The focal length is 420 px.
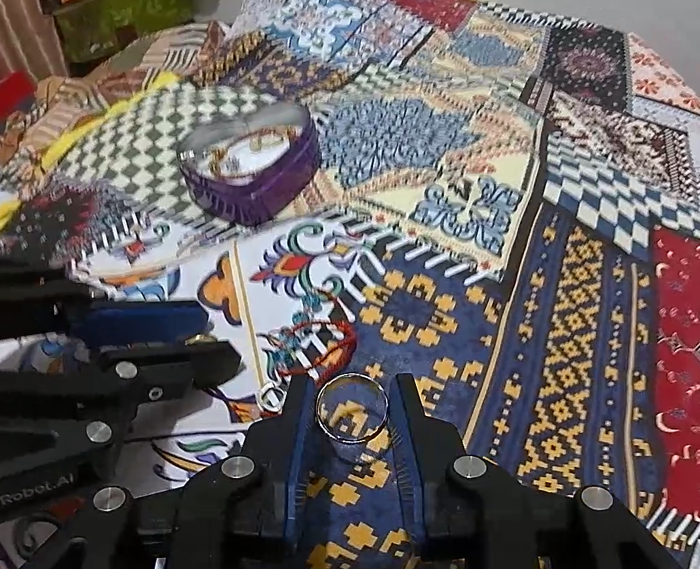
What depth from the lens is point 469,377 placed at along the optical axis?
0.153 meters

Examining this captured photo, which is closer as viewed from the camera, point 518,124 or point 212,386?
point 212,386

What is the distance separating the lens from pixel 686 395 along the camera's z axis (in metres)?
0.158

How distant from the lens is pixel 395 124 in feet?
1.034

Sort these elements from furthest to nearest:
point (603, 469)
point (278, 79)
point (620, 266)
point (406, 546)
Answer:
point (278, 79) → point (620, 266) → point (603, 469) → point (406, 546)

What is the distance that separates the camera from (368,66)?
1.590 ft

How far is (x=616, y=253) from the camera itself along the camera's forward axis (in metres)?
0.218

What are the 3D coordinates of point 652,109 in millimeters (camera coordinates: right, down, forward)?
(418, -240, 432)

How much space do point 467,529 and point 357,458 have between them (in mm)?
71

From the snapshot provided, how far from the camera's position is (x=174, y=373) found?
0.425 feet

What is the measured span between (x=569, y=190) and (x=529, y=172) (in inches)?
1.13

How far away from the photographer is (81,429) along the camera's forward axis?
0.087 meters

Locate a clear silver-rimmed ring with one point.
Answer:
[352, 407]

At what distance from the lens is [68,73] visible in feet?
4.441

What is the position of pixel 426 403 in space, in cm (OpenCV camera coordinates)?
(2.7, 4.2, 14.4)

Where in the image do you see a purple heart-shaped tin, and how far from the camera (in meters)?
[253, 175], 0.244 meters

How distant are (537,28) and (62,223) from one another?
0.750 meters

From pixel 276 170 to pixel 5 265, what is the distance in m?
0.167

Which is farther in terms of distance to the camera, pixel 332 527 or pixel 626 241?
pixel 626 241
